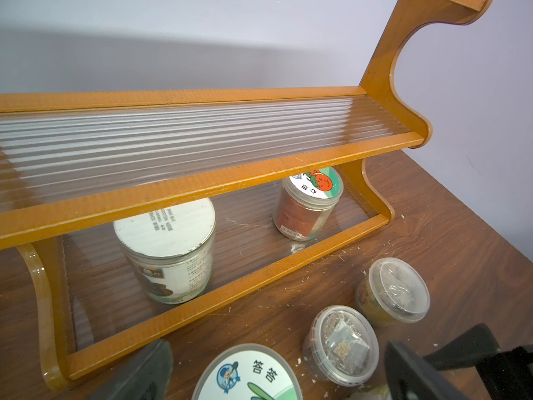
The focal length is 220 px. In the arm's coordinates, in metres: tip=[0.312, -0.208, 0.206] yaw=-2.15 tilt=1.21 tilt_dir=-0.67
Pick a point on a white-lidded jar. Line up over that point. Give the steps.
White-lidded jar: at (165, 250)
Going straight down, the gripper lands at: (242, 377)
Error right in the picture ~ -0.074 m
Error up in the picture ~ 0.075 m
Picture right, in the arm's axes = (cos(yaw), sin(yaw)) = (cos(-2.15), sin(-2.15)) = (-0.547, -0.837)
Picture up, in the arm's axes = (-sin(yaw), cos(yaw)) = (0.837, -0.547)
Move = error right * picture right + error up * picture up = -0.074 * (-0.547, -0.837) + 0.075 * (0.837, -0.547) = (0.103, 0.021) m
New position = tip + move = (0.312, -0.208) + (0.103, 0.021) = (0.415, -0.187) m
Length of the move = sqrt(0.103**2 + 0.021**2) = 0.105 m
Lined up to begin with (within 0.02 m)? 0.105 >= 0.02, so no
